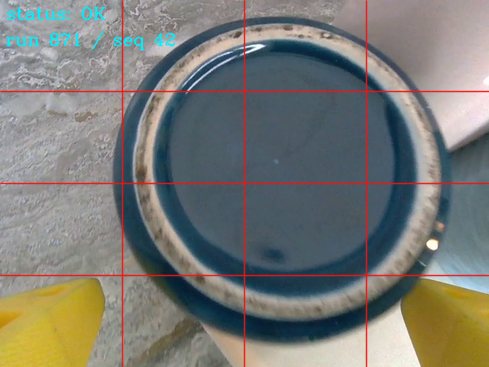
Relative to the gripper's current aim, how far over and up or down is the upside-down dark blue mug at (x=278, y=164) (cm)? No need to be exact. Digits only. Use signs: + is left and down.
[-1, -5]

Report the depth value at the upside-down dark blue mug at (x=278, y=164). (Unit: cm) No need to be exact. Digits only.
7

